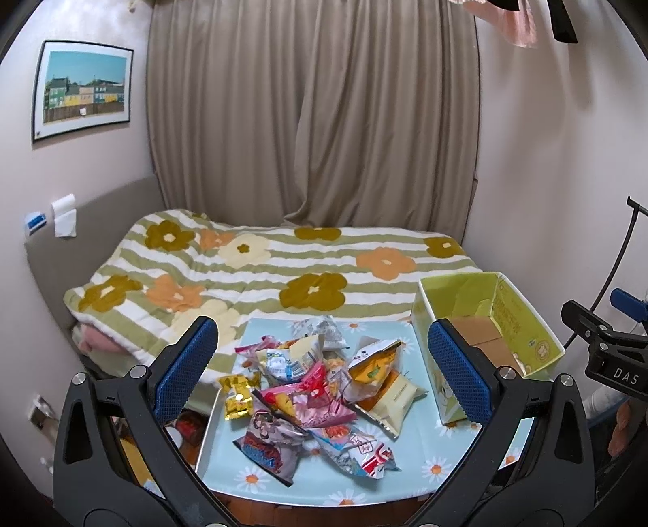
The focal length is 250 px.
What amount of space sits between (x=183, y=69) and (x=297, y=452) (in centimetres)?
189.5

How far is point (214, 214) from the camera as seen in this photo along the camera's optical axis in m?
1.665

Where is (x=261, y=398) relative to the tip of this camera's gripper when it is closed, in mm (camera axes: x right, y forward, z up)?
(-96, 194, -193)

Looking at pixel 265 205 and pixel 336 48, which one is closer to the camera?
pixel 336 48

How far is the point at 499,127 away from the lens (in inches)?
40.34

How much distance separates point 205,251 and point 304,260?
54.1 centimetres

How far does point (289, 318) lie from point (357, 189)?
1033 millimetres

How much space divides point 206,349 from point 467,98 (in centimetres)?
174.3

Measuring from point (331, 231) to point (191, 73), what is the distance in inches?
54.43

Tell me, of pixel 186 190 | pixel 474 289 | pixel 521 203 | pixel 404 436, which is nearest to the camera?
pixel 404 436

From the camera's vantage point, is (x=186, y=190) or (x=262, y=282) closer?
(x=262, y=282)

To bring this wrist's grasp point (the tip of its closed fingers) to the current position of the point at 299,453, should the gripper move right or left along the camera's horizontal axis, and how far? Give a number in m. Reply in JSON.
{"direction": "left", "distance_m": 0.039}

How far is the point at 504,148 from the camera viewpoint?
40.03 inches

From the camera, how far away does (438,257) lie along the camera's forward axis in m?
1.231

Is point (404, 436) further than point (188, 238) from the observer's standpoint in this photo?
No

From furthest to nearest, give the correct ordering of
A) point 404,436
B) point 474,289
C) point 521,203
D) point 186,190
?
1. point 186,190
2. point 521,203
3. point 474,289
4. point 404,436

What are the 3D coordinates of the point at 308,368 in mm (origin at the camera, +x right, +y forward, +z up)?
(-25, 369, -191)

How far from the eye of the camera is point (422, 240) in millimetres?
1396

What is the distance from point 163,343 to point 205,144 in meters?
1.288

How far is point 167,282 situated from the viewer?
0.886 meters

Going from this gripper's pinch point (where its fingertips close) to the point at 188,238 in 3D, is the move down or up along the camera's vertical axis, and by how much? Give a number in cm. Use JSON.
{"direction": "up", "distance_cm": 9.4}

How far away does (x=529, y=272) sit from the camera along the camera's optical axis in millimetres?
881

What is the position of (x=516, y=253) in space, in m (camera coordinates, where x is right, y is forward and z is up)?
(0.976, 0.986, -0.020)

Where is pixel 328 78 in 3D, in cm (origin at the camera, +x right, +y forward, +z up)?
(2.8, 119.0, 98.2)

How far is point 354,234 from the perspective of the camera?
142.2 cm

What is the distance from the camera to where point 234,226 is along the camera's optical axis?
5.487 feet

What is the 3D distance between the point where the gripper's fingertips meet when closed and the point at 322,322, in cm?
35.7
